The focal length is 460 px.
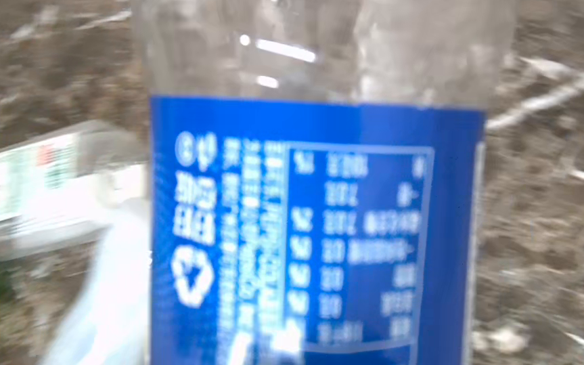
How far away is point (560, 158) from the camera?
226 millimetres

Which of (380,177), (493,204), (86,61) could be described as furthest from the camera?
(86,61)

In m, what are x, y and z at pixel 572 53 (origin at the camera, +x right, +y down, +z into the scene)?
(0.147, -0.063, 0.232)

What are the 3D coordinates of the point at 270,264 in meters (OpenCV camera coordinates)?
(-0.002, 0.009, 0.052)

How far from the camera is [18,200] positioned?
0.887 feet

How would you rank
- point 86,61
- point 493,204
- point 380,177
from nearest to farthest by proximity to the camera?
point 380,177 < point 493,204 < point 86,61

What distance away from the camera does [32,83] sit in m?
0.372

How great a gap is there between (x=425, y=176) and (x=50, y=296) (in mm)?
340

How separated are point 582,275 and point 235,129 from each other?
22.3 cm

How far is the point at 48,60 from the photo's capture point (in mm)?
370

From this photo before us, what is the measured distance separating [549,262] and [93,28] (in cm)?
34.9

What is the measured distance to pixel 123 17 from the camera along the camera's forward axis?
34.9cm

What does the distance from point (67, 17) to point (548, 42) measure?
0.351 metres

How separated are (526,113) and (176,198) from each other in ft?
0.747

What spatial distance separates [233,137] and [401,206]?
21mm

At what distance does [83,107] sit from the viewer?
1.140 feet

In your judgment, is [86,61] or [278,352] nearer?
[278,352]

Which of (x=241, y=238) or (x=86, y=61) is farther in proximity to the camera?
(x=86, y=61)

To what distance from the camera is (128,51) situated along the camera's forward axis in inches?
13.43

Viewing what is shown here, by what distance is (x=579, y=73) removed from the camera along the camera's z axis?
0.753 ft

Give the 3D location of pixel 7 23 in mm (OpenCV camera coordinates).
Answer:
(-248, -130, 396)

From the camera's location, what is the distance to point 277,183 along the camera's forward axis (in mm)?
51

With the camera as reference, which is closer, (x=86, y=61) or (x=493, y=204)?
(x=493, y=204)
